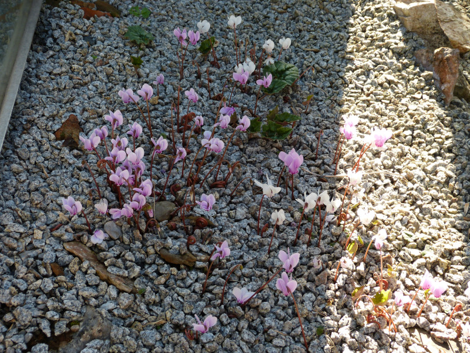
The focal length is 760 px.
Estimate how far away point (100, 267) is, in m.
0.898
